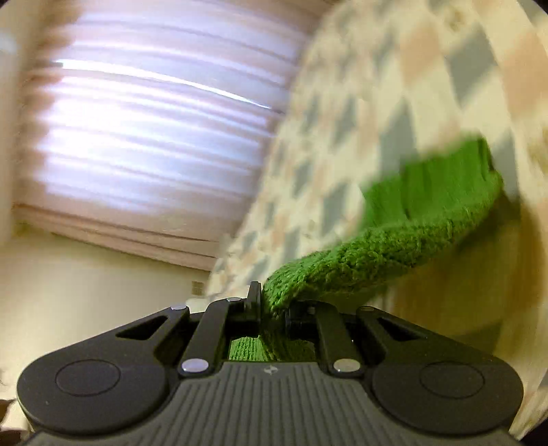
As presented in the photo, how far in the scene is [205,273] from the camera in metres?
2.220

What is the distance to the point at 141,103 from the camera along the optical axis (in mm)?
1429

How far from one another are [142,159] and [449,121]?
183.7 centimetres

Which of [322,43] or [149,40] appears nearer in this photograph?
[322,43]

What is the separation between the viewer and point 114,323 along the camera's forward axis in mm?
1389

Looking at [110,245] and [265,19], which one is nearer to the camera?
[265,19]

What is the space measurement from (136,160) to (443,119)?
72.79 inches

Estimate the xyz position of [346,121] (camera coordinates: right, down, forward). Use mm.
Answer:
(217, -336, 696)

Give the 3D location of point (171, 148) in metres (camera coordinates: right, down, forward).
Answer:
(-0.730, -0.601, 1.653)

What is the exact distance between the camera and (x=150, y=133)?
1.557 m

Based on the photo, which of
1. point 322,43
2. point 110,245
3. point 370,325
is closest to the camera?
point 370,325

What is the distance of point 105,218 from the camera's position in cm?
175.3

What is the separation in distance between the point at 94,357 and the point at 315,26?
205.8 cm

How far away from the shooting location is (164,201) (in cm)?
183.9

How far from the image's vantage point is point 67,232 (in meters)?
1.654

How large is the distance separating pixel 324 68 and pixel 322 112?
0.770 feet

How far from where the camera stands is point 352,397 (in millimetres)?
46
